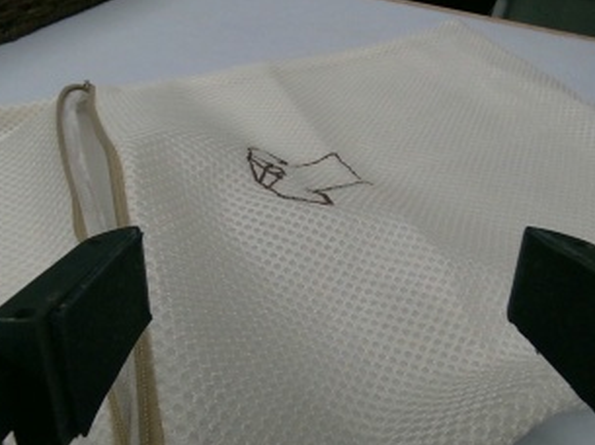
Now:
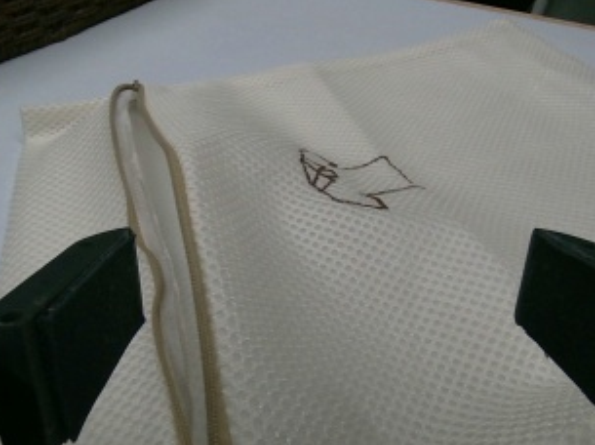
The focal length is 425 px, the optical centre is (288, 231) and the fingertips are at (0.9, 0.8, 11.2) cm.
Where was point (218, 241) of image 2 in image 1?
[156, 238]
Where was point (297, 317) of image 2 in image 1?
[237, 311]
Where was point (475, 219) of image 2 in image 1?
[419, 213]
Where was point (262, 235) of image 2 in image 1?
[205, 232]
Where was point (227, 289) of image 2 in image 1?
[163, 286]
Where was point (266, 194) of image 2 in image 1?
[210, 191]
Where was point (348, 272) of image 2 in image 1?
[292, 266]
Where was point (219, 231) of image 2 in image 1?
[158, 228]
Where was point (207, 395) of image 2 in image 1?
[139, 391]
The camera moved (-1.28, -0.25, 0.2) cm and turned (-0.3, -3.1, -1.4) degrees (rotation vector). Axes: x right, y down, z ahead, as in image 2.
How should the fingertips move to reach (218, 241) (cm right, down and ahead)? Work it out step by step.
Same point in image 1: (156, 238)
Lens distortion: small
With the camera's turn undone = (156, 238) rotated by (0.3, 3.1, 1.4) degrees = (181, 233)
Disparity in x = 181 - 218 = -37 px
Pixels from centre = 181 - 288 = -107 px
Depth = (focal length · move right - pixels from centre · move ahead) / disparity = (425 · (-1.28) - (-107) · 0.2) / (-37) = (-544 - (-21.4)) / (-37) = -522.6 / (-37) = 14.1 cm
Right of the camera = (x - centre x) · depth / focal length = (218 - 288) · 14.1 / 425 = -2.3 cm
Down from the camera = (y - centre y) · depth / focal length = (241 - 231) · 14.1 / 425 = 0.3 cm
From the fingertips = (right, down, depth) - fingertips = (-2.3, 0.3, 14.1) - (0.9, 0.8, 11.2) = (-3.2, -0.5, 2.9) cm
Between the fingers? no
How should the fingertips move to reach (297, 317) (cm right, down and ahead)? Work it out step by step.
Same point in image 1: (237, 311)
Lens distortion: small
With the camera's turn undone = (237, 311) rotated by (0.3, 3.1, 1.4) degrees = (258, 307)
Disparity in x = 258 - 297 = -39 px
Pixels from centre = 258 - 288 = -30 px
Depth = (focal length · move right - pixels from centre · move ahead) / disparity = (425 · (-1.28) - (-30) · 0.2) / (-39) = (-544 - (-6)) / (-39) = -538 / (-39) = 13.8 cm
Right of the camera = (x - centre x) · depth / focal length = (297 - 288) · 13.8 / 425 = 0.3 cm
Down from the camera = (y - centre y) · depth / focal length = (317 - 231) · 13.8 / 425 = 2.8 cm
From the fingertips = (right, down, depth) - fingertips = (0.3, 2.8, 13.8) - (0.9, 0.8, 11.2) = (-0.6, 2.0, 2.6) cm
Between the fingers? no
